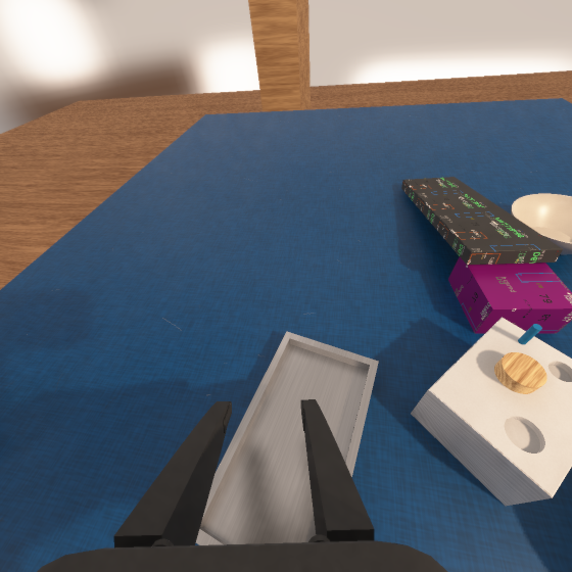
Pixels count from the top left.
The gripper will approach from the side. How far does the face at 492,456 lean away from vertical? about 0°
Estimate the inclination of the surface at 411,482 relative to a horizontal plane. about 0°
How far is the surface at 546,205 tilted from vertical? about 34°
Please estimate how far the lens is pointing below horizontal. about 47°
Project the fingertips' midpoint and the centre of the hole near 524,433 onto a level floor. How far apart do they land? about 12.8 cm
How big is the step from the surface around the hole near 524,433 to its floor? about 0.4 cm
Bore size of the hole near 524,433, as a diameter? about 1.7 cm
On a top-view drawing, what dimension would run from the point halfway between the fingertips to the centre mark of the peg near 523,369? about 13.9 cm
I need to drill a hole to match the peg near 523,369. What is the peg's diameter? about 2.0 cm
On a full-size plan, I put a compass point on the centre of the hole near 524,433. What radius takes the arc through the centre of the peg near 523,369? about 3.1 cm
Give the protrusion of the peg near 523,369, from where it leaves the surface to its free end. about 0.9 cm
